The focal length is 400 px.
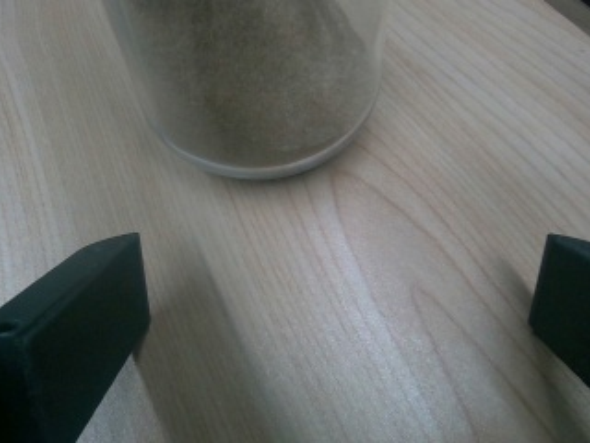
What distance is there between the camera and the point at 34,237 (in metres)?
0.133

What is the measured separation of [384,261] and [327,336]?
0.097 feet

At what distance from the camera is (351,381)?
0.357ft

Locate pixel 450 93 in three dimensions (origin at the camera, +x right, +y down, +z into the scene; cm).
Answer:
(6.1, -5.0, 15.4)

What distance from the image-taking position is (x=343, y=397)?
0.107 m

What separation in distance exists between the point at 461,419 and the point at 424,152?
0.086 m

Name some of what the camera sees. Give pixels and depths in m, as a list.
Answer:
- sandy beige filling (253, 83): 0.102 m

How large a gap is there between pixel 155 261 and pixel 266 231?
0.115 ft

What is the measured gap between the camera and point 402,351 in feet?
0.367

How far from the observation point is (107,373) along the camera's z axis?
7.5 cm

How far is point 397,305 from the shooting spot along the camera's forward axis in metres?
0.118

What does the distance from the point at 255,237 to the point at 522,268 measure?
84mm

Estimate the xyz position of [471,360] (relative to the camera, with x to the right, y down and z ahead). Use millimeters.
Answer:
(49, 39, 110)

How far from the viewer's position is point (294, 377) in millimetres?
110

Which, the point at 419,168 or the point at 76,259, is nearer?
the point at 76,259

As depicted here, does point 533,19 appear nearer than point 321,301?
No

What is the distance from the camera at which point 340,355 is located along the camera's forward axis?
0.369 ft
